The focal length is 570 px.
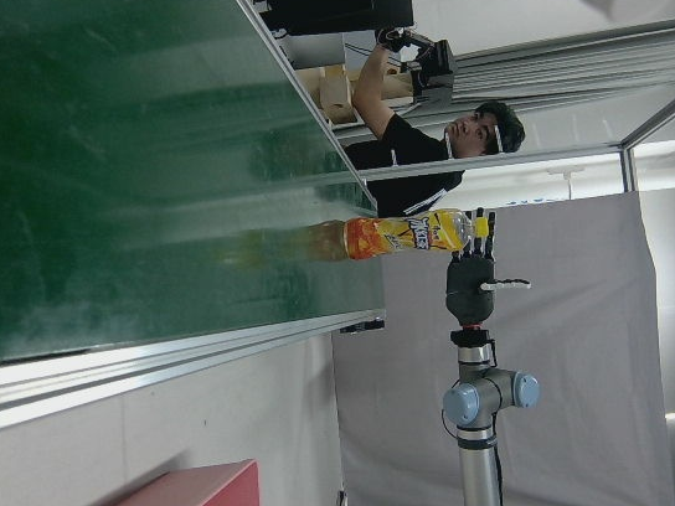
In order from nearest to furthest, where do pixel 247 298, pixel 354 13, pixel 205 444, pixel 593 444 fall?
pixel 247 298
pixel 205 444
pixel 354 13
pixel 593 444

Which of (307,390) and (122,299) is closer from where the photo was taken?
(122,299)

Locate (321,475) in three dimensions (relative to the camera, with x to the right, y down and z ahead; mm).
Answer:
(-39, 568, 1466)

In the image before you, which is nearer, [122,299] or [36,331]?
[36,331]

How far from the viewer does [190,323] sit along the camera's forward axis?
299 mm

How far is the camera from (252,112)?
17.75 inches

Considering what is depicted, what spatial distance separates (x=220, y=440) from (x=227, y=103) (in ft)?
1.966

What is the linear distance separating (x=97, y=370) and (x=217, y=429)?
0.664 metres

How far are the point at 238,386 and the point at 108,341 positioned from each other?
29.20 inches

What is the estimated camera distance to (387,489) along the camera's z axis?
171.8 centimetres

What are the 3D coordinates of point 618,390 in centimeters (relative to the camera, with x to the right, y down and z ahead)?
(79.8, 38.9, 160.9)

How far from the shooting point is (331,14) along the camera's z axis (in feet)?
4.277

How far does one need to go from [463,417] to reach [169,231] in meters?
1.020

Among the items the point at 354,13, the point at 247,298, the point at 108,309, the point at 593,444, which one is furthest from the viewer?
the point at 593,444

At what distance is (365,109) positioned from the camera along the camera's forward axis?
6.251 feet

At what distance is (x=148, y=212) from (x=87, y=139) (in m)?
0.051

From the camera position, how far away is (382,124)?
1.915 metres

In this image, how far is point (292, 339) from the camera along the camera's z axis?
0.515 metres

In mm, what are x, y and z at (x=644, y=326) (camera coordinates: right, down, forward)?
(871, 210, 1605)

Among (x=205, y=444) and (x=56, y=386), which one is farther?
(x=205, y=444)

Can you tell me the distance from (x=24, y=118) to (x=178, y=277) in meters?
0.120

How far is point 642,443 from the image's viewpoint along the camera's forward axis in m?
1.591

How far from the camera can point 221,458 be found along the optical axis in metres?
0.845
